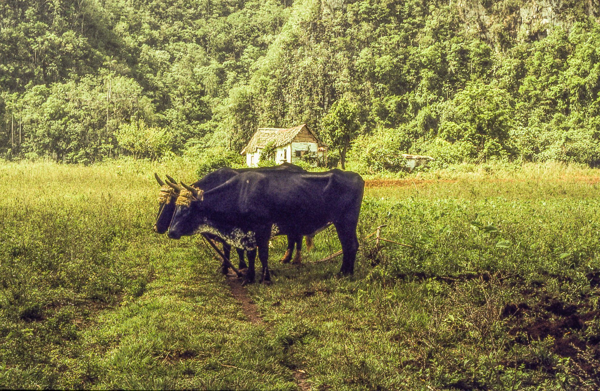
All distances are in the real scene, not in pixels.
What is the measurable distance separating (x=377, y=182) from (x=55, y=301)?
693 inches

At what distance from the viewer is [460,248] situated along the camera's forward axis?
7.38 meters

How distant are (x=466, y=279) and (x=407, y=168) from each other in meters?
25.5

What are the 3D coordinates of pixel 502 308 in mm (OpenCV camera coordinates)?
(2374, 1325, 5359)

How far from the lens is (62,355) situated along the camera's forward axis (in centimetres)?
414

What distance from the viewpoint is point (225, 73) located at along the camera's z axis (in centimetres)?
5369

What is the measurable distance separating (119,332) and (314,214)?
3.28 meters

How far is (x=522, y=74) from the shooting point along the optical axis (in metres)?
53.5

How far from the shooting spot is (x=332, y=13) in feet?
194

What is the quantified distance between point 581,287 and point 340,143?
2665cm

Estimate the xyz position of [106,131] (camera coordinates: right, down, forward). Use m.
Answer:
(-21.22, -6.99, 50.16)

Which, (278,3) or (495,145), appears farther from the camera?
(278,3)

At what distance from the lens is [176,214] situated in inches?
263

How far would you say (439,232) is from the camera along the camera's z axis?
323 inches

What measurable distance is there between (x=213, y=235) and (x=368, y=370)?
3821mm

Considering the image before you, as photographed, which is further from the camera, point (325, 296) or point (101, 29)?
point (101, 29)

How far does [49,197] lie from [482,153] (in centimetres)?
3614

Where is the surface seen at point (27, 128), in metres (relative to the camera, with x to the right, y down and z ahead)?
(-30.39, -7.44, 51.00)

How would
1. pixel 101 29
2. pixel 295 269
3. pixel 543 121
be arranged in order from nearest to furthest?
pixel 295 269 < pixel 543 121 < pixel 101 29

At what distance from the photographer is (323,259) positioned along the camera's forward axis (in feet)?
25.1

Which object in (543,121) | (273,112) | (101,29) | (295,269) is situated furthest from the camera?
(101,29)

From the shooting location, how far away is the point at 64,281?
6.30m
